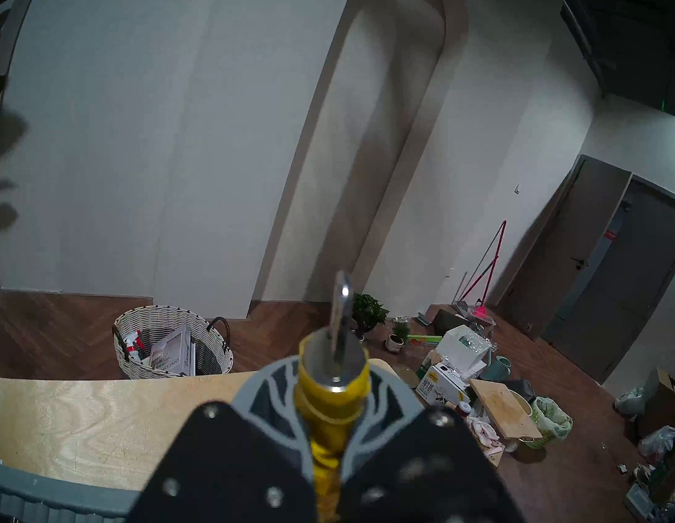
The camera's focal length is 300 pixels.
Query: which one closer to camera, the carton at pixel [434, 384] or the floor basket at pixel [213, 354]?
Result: floor basket
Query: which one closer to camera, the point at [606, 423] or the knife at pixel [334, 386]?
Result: knife at pixel [334, 386]
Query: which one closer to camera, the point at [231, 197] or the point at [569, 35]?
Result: point at [231, 197]
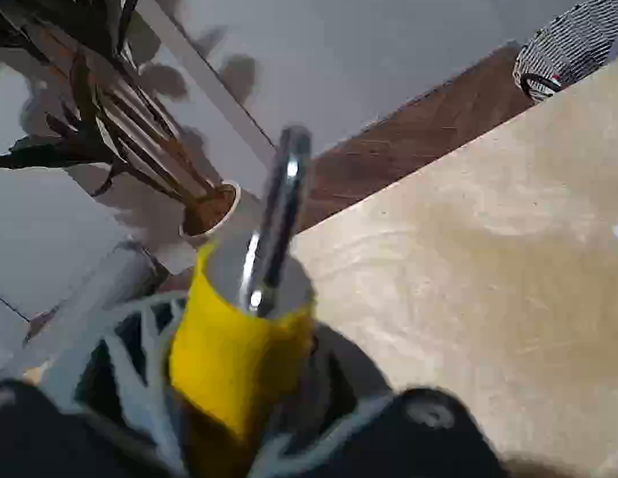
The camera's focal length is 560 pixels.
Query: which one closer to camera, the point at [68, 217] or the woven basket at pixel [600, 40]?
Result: woven basket at pixel [600, 40]
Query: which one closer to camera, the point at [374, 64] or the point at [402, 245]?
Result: point at [402, 245]
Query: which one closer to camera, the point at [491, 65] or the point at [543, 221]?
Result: point at [543, 221]
